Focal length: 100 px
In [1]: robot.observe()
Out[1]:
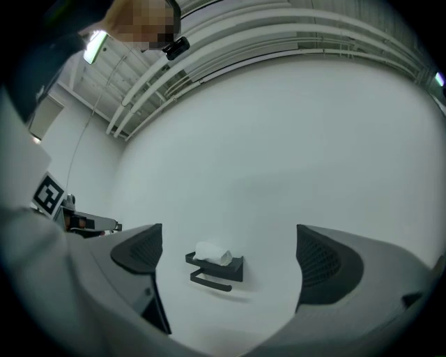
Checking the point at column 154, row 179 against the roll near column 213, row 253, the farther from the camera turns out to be the point at column 154, row 179.
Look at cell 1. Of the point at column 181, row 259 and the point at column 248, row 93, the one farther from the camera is the point at column 248, row 93.
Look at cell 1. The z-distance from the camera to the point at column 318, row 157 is 12 inches.
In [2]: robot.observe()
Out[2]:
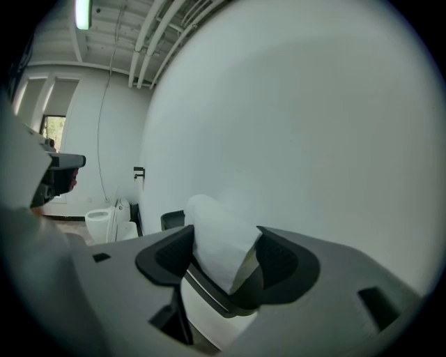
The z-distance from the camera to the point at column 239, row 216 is 6 inches.
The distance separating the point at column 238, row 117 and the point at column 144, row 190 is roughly 43 inches.
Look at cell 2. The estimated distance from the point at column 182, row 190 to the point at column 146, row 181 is 28 inches.
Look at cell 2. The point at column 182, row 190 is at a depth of 11 inches.
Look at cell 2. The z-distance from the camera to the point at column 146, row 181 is 30 inches.
